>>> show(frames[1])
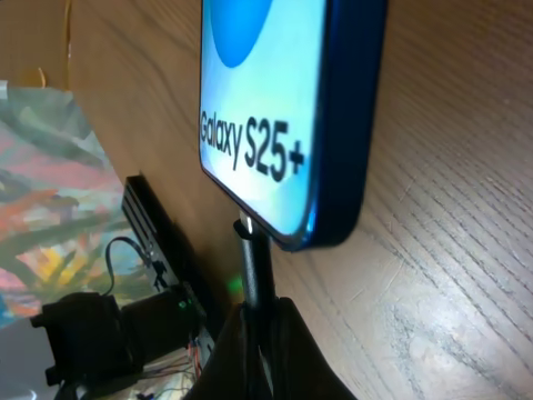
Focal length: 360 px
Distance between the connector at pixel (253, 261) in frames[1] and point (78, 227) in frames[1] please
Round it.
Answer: Looks like 105 cm.
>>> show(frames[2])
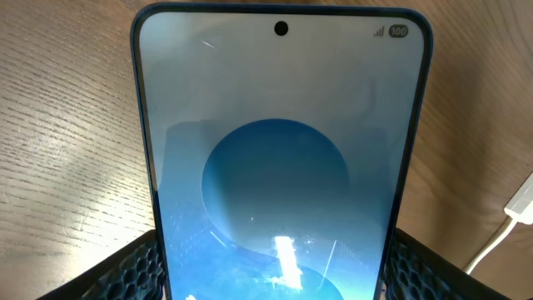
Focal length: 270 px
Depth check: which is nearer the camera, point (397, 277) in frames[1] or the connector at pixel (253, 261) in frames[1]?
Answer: That would be the connector at pixel (253, 261) in frames[1].
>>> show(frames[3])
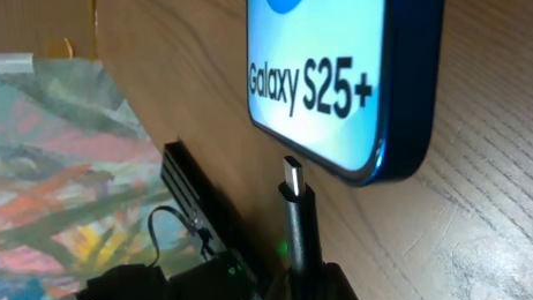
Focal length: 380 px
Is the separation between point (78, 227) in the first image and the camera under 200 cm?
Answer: yes
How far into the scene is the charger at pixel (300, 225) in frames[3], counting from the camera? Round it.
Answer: Somewhere near 9 cm.
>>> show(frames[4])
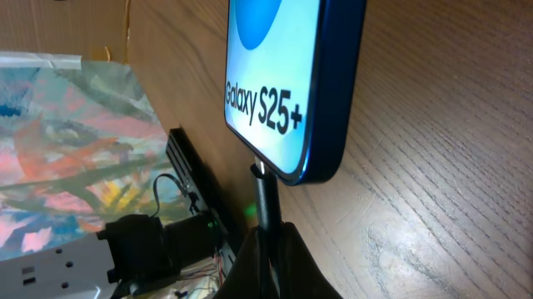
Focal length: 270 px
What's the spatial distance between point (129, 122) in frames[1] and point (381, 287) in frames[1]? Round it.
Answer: approx 40 cm
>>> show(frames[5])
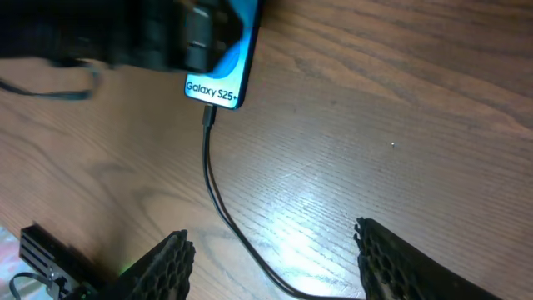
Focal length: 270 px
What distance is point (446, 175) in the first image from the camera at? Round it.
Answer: Close to 19 cm.
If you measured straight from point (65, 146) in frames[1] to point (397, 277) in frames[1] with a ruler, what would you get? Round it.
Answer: Looks like 81 cm.
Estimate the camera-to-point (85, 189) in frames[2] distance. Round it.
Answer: The depth is 21 cm.
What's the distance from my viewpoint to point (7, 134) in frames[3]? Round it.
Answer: 78 cm or so.
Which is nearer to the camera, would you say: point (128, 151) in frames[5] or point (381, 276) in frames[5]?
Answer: That would be point (381, 276) in frames[5].
